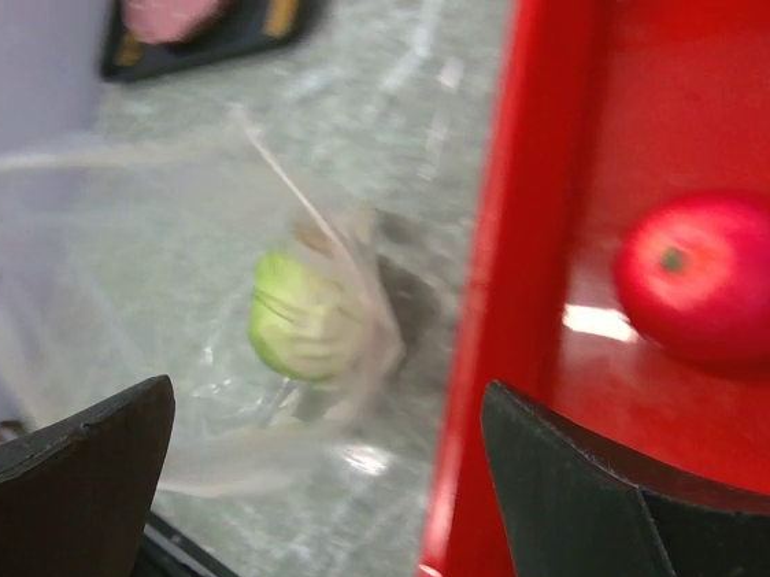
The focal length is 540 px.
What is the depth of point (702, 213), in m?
0.22
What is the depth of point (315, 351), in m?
0.34
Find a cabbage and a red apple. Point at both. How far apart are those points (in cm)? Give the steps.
Cabbage: at (306, 321), depth ≈ 33.0 cm
Red apple: at (692, 267), depth ≈ 22.0 cm
Difference in the image plane ≈ 16.8 cm
Depth difference = 33.0 − 22.0 = 11.0 cm
Total distance = √(difference in the image plane² + depth difference²) = √(16.8² + 11.0²) = 20.1 cm
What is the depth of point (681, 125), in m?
0.29
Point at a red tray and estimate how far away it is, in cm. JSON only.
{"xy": [635, 106], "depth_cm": 30.8}
